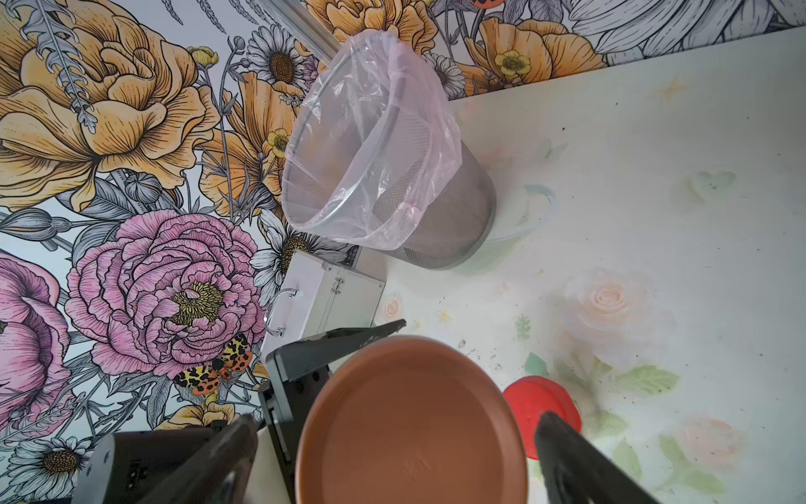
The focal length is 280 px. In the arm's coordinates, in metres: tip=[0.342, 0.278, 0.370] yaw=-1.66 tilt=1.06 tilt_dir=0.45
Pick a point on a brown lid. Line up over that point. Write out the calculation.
Brown lid: pixel (412, 434)
Where the gripper would land: (413, 422)
Offset right in the picture ~ -0.002 m
Offset up in the picture ~ -0.003 m
Picture right, in the arm's axes = (cos(yaw), sin(yaw)) = (cos(-1.66), sin(-1.66)) = (-0.089, -0.996)
Picture up, in the arm's axes = (-sin(yaw), cos(yaw)) = (0.996, -0.089)
Move = offset right * picture right + offset up * picture up = -0.002 * (-0.089, -0.996) + (-0.003) * (0.996, -0.089) = (-0.003, 0.002) m
New position = tip + move = (0.342, 0.278) + (-0.003, 0.002) = (0.339, 0.280) m
Distance to move = sqrt((-0.003)**2 + 0.002**2) = 0.004 m
Lined up already (within 0.02 m)? 0.004 < 0.02, so yes
